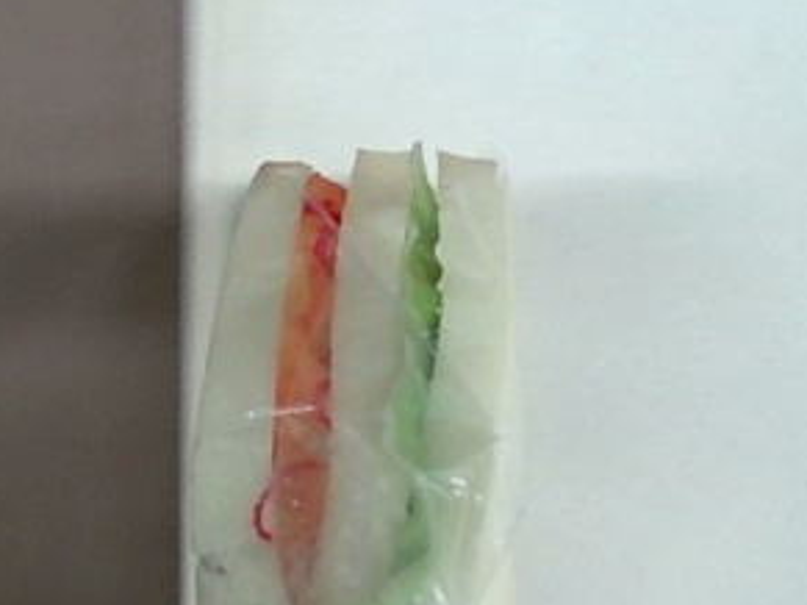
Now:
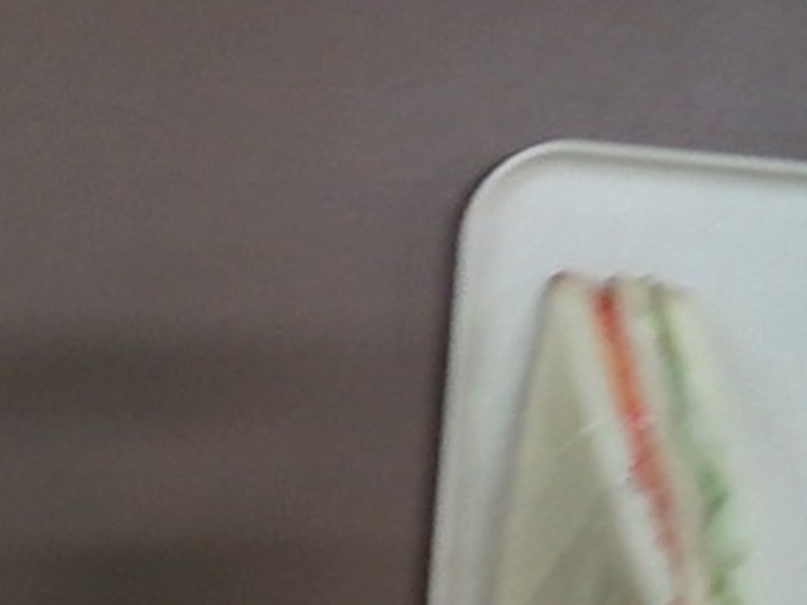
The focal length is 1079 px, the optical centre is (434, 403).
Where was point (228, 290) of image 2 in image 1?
out of view
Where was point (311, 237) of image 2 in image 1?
out of view
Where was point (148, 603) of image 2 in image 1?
out of view
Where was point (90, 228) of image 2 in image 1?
out of view
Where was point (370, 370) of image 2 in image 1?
[85, 195]
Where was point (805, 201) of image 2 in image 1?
out of view
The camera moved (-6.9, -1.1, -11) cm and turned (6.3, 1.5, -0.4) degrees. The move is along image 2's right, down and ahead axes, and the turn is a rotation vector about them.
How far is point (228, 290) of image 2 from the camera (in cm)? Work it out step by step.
In image 1: out of view, so can't triangulate
Depth ≈ 36.5 cm
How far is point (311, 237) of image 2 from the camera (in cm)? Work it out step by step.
In image 1: out of view, so can't triangulate
Depth ≈ 36.4 cm
